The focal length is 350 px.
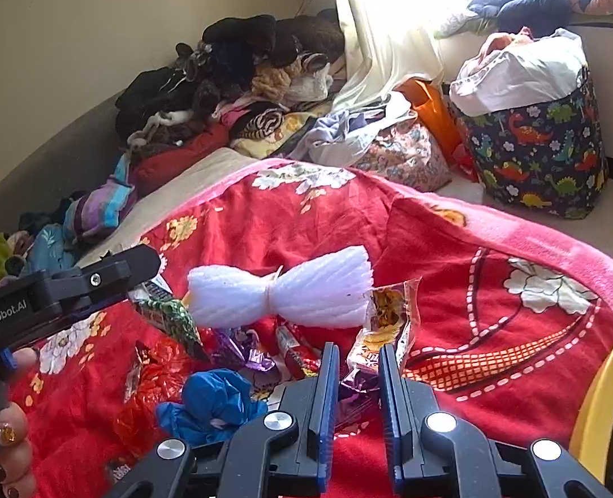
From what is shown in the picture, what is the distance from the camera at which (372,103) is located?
1.47 metres

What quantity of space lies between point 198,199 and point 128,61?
1.86m

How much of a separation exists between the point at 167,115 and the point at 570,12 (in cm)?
180.9

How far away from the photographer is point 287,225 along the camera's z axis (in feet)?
1.49

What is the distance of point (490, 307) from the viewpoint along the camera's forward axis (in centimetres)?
22.9

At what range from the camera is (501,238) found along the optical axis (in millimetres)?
291

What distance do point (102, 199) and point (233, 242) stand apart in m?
0.98

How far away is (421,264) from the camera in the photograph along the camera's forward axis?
0.970ft

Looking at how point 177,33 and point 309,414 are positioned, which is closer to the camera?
point 309,414

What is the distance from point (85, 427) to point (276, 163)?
66.6cm

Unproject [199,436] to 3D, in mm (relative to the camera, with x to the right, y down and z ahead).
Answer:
(-77, 124, 204)

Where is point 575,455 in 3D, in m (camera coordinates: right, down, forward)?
(0.116, 0.092, 0.098)

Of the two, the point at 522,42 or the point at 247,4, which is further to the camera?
the point at 247,4

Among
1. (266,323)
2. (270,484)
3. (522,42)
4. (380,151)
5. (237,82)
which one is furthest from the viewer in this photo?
(237,82)

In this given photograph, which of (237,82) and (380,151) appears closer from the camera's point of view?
(380,151)

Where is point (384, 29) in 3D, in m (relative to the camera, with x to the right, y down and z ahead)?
(0.337, -1.090, 1.429)

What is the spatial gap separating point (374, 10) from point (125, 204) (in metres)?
1.42

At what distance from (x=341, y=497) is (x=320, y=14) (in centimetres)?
224.8

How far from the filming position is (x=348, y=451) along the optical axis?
0.18 m

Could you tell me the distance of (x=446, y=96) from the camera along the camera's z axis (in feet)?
4.91

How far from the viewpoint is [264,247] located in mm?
433

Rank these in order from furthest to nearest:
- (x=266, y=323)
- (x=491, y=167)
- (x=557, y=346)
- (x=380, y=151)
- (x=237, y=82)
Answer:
1. (x=237, y=82)
2. (x=380, y=151)
3. (x=491, y=167)
4. (x=266, y=323)
5. (x=557, y=346)

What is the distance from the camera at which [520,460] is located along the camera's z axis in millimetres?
60
